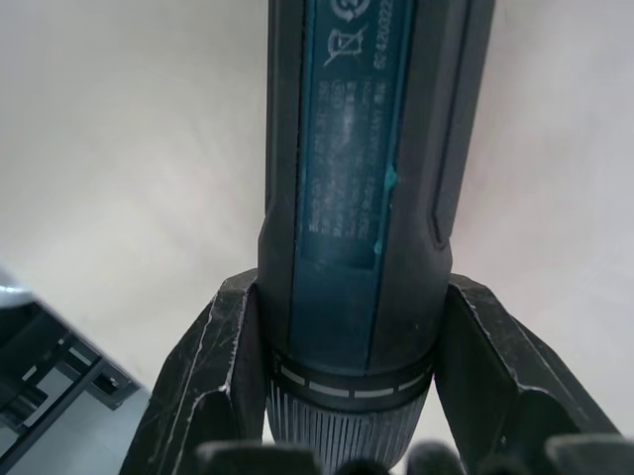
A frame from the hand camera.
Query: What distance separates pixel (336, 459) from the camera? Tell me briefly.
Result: Roughly 8.0cm.
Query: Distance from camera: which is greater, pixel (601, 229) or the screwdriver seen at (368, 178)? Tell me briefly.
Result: Pixel (601, 229) lies farther out.
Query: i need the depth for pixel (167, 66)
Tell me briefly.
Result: Around 8.6cm.
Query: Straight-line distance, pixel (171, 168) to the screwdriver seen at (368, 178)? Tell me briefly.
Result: Close to 5.8cm.
